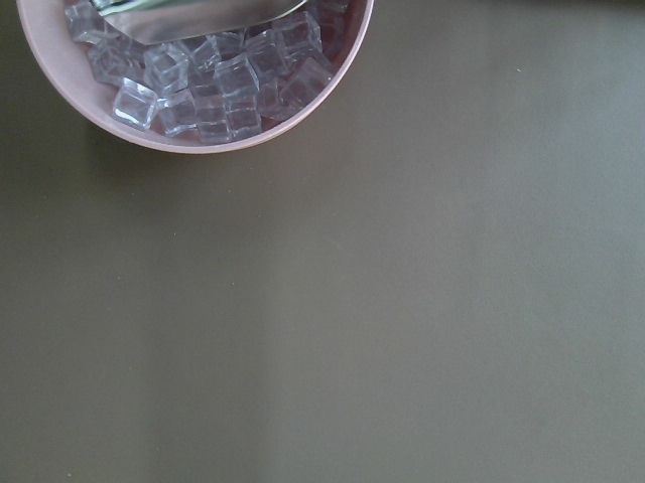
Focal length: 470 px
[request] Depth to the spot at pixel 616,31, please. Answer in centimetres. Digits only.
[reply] 35.2
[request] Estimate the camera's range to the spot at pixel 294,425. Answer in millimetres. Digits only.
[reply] 356
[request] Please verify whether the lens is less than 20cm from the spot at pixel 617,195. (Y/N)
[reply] N
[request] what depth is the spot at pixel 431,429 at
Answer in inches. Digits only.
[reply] 14.0
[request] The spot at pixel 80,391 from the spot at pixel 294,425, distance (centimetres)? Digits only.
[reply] 16.6
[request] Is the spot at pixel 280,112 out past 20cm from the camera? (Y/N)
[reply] Y
